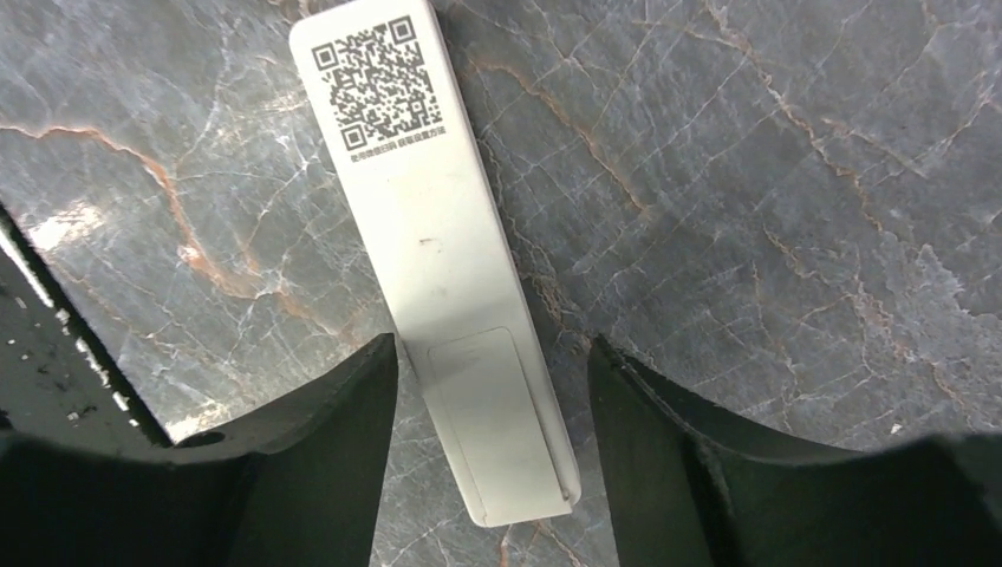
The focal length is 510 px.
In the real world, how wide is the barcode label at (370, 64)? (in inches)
I'd estimate 1.0in.
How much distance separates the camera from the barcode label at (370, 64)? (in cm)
Looks like 12.2cm.
